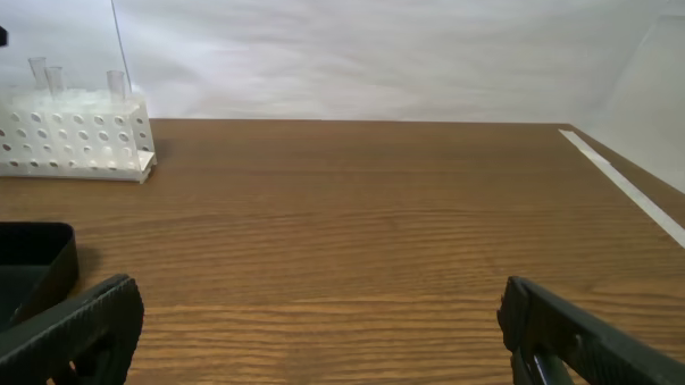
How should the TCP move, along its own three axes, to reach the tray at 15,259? left by 0.271 m / down by 0.138 m / forward by 0.176 m
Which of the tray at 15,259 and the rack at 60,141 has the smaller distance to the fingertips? the tray
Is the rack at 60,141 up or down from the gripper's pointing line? down
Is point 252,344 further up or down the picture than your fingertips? down
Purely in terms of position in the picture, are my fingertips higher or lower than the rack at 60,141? lower
